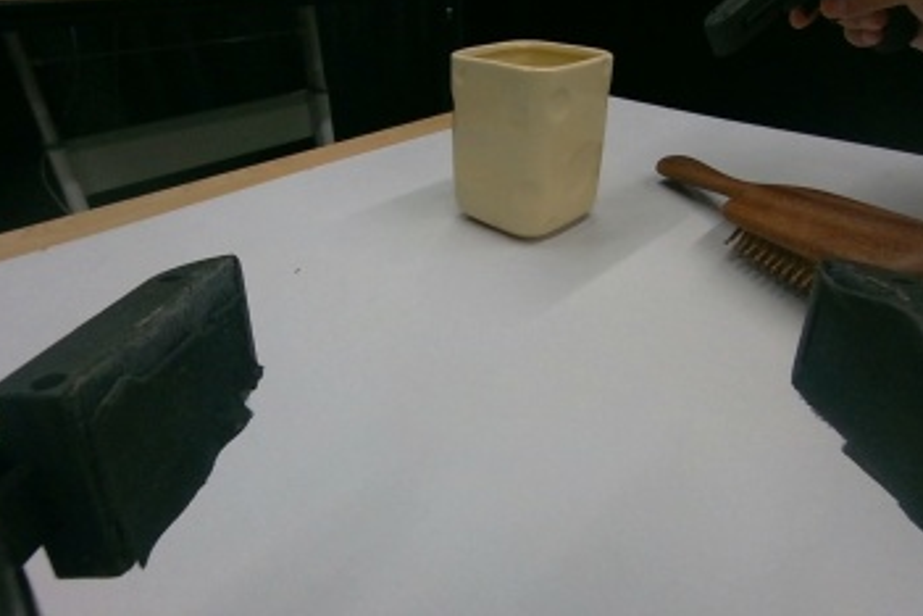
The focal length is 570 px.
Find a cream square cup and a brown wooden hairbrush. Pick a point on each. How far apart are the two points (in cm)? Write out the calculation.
Cream square cup: at (532, 135), depth ≈ 33.5 cm
Brown wooden hairbrush: at (837, 227), depth ≈ 31.1 cm
Offset in the image plane ≈ 17.5 cm
Depth offset = 33.5 − 31.1 = 2.4 cm
Straight-line distance = √(offset in the image plane² + depth offset²) = √(17.5² + 2.4²) = 17.7 cm
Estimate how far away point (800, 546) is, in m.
0.194
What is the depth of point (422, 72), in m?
2.540
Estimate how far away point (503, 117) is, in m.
0.340
